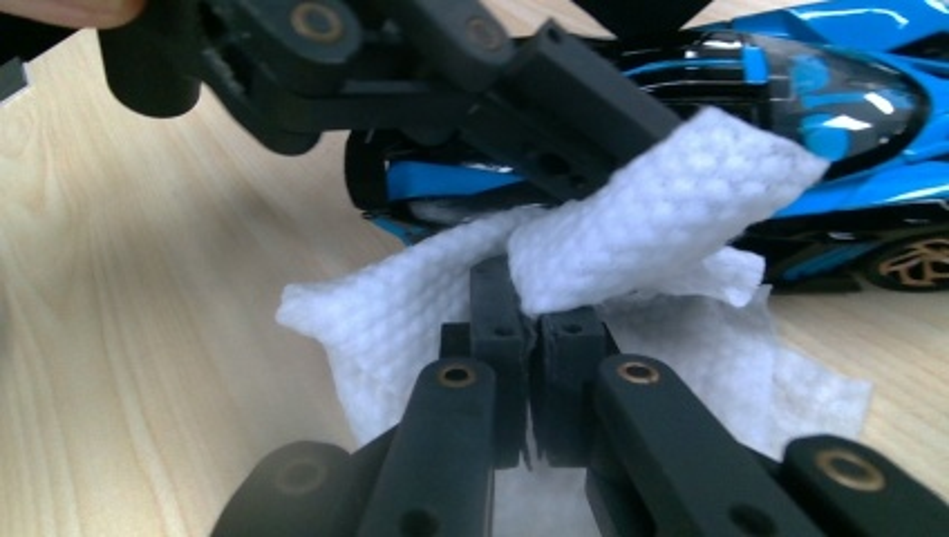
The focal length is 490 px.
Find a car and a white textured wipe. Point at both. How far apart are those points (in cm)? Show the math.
Car: pixel (829, 72), depth ≈ 10.0 cm
White textured wipe: pixel (623, 240), depth ≈ 6.7 cm
Difference across the image ≈ 6.5 cm
Depth difference = 10.0 − 6.7 = 3.3 cm
Total distance = √(difference across the image² + depth difference²) = √(6.5² + 3.3²) = 7.3 cm
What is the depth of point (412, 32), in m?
0.060
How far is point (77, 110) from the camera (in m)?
0.244
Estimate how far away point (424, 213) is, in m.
0.105
